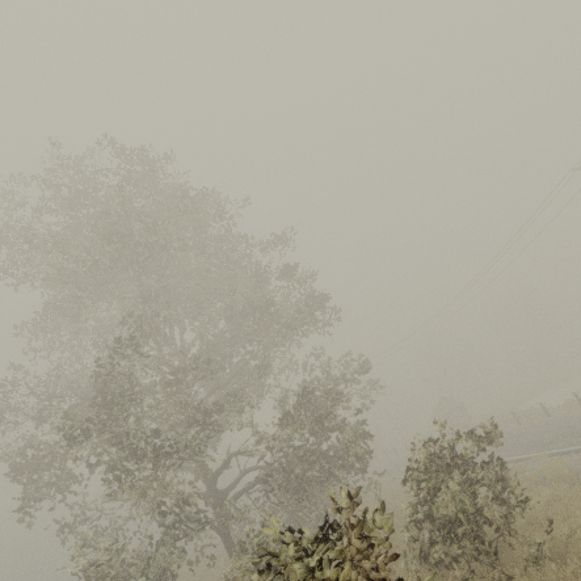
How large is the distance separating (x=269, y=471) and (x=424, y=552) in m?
7.66

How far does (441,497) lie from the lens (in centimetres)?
865

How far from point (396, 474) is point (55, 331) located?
24.3m

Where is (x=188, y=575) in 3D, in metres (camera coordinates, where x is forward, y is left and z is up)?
(25.38, 6.36, -17.38)

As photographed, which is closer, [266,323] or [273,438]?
[273,438]

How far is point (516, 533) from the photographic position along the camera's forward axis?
9740 mm

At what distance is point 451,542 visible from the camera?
30.0ft

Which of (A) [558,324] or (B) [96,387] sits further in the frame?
(A) [558,324]

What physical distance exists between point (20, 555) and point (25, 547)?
5.75 feet

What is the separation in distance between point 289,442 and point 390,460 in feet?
102

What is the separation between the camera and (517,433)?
24631 millimetres

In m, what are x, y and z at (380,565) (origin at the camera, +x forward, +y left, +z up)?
(3.91, -0.81, -2.52)

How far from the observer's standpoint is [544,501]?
12178 mm

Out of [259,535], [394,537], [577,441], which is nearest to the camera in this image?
[259,535]

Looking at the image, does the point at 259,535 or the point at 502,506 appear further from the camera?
the point at 259,535

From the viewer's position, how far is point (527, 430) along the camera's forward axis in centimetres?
2397

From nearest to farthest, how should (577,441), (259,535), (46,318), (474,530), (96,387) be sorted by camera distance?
(474,530)
(259,535)
(96,387)
(577,441)
(46,318)

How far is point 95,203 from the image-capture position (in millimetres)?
17458

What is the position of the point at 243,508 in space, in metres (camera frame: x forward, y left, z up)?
(14.25, 1.67, -7.41)
